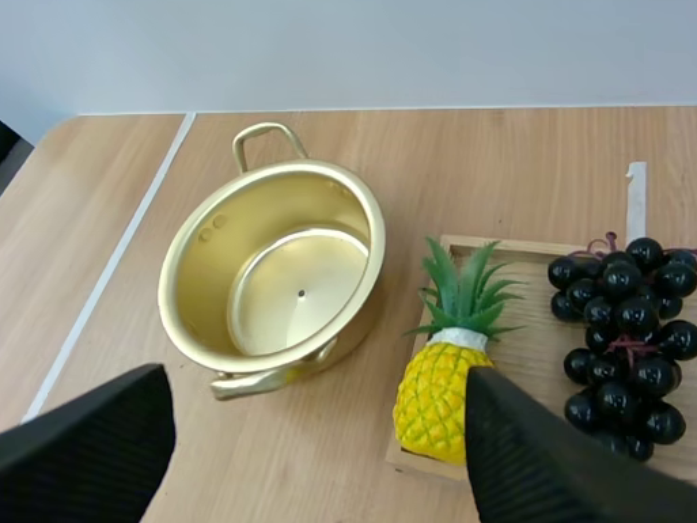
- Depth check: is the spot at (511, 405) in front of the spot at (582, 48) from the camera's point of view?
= yes
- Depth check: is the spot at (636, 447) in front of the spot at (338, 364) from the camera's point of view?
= yes
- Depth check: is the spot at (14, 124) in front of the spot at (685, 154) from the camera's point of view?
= no
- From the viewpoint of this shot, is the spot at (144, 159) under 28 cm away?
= no
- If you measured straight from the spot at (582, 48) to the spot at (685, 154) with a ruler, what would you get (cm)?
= 11.0
